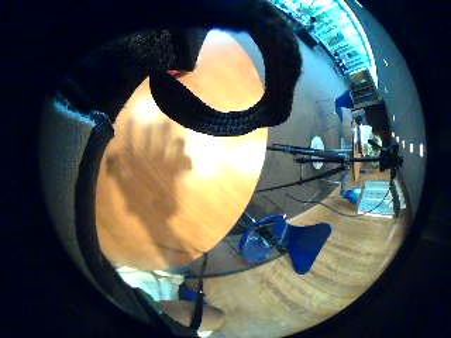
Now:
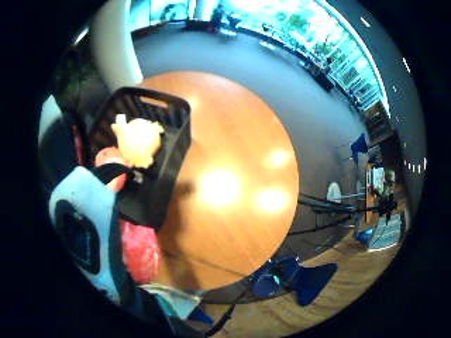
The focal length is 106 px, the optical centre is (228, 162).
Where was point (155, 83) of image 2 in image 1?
out of view
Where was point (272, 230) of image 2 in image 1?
[231, 176]
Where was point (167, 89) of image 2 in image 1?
out of view
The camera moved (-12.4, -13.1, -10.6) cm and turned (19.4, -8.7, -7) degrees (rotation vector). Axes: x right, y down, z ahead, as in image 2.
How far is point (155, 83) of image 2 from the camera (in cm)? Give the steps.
In image 1: out of view, so can't triangulate
Depth ≈ 39.2 cm
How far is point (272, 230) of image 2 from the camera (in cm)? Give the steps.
In image 1: (231, 176)
Lens distortion: too large to triangulate
Depth ≈ 32.4 cm
